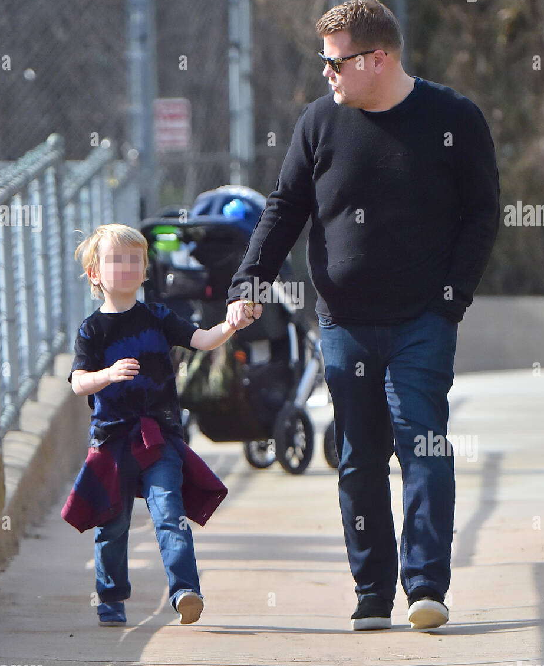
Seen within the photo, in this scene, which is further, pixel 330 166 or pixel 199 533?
pixel 199 533

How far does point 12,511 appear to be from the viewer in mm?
10691

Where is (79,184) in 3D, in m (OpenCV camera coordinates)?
(-1.06, -0.82, 15.58)

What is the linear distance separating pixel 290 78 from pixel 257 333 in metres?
13.5

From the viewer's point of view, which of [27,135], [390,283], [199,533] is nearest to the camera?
[390,283]

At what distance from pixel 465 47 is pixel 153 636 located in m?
18.8

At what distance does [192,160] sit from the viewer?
20.7m

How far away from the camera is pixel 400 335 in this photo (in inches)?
325

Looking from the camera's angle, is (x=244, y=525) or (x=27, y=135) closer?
(x=244, y=525)

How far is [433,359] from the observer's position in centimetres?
820

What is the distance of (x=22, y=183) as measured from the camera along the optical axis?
12.3m

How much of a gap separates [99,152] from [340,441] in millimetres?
9315

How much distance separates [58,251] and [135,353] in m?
6.28

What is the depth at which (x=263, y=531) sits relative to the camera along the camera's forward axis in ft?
39.2

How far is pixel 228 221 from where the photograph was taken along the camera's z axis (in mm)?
14279

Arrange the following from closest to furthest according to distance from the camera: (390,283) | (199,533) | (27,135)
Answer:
1. (390,283)
2. (199,533)
3. (27,135)

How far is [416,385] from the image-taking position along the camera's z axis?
8.16 meters

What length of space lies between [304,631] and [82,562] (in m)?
2.30

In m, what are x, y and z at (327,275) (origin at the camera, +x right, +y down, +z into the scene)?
(0.16, -0.17, 8.32)

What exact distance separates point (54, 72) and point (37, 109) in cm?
61

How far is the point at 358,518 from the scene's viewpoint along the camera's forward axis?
8.43 meters

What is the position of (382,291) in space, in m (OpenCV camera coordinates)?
(0.32, -0.12, 8.19)
